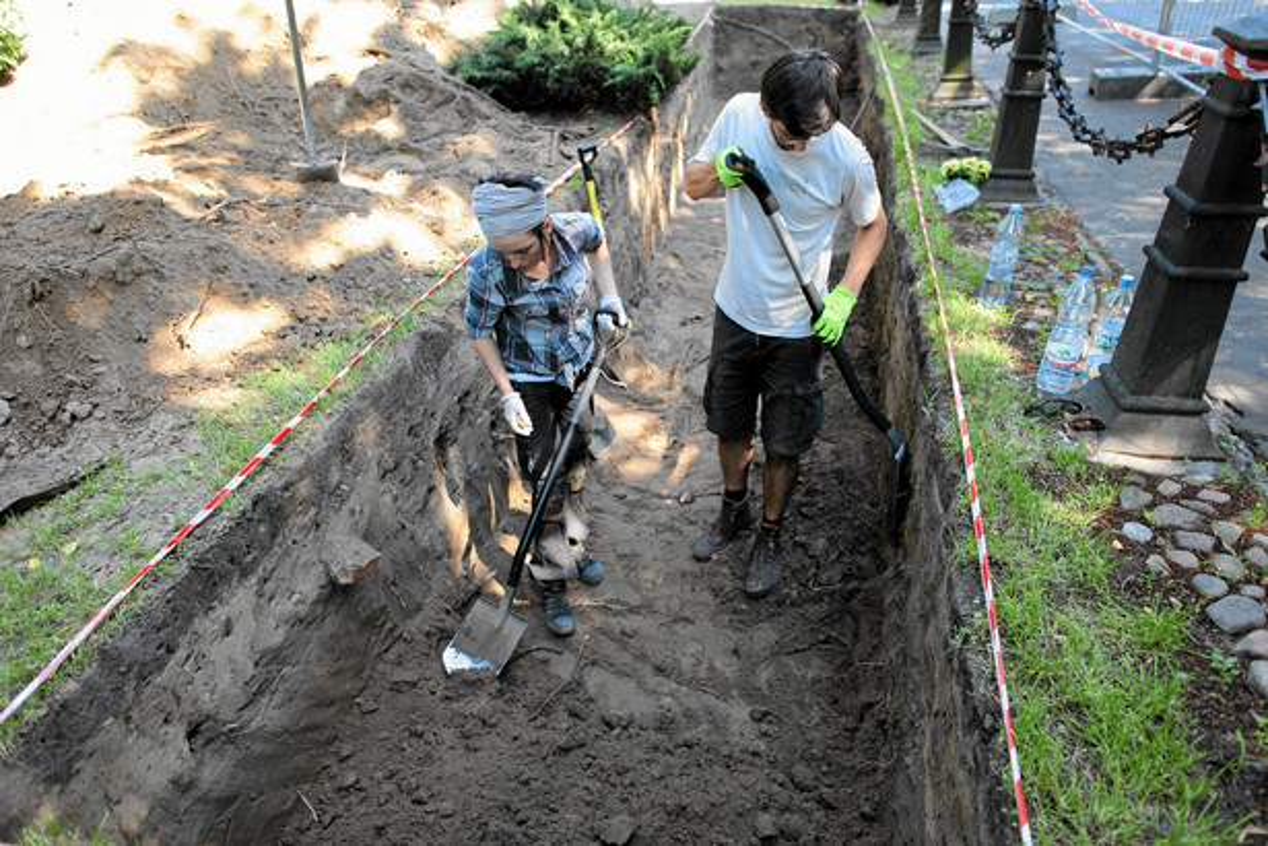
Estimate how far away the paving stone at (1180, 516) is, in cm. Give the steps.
Endpoints: (1151, 514), (1203, 518)
Real size ≈ 19.5 cm
Size in the image = sqrt((1203 - 1151)^2 + (518 - 514)^2) = 52 px
Focal length ≈ 800 px
Distance = focal length * real size / size in the image = 800 * 19.5 / 52 = 300.0 cm
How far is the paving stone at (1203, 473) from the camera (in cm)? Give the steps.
Endpoints: (1184, 473), (1222, 473)
Real size ≈ 15.2 cm
Size in the image = 1222 - 1184 = 38 px
Distance = focal length * real size / size in the image = 800 * 15.2 / 38 = 320.0 cm
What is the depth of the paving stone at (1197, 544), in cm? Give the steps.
Endpoints: (1173, 538), (1215, 543)
Real size ≈ 15.0 cm
Size in the image = sqrt((1215 - 1173)^2 + (543 - 538)^2) = 42 px
Distance = focal length * real size / size in the image = 800 * 15.0 / 42 = 285.7 cm
